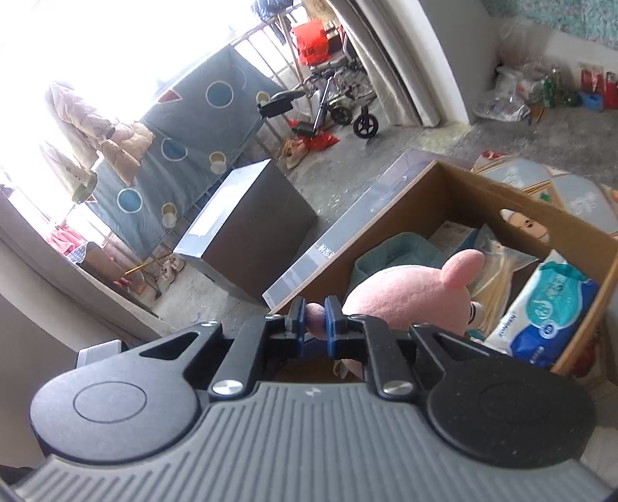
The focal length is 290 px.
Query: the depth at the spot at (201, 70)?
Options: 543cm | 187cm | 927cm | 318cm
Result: 187cm
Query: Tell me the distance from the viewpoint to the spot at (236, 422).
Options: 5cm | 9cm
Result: 5cm
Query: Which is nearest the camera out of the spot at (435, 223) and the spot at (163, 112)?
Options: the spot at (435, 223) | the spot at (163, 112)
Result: the spot at (435, 223)
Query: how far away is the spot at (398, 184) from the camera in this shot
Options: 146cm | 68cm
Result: 68cm
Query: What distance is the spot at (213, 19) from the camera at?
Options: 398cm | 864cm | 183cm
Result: 183cm
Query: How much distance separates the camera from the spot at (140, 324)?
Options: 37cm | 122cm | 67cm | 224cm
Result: 122cm
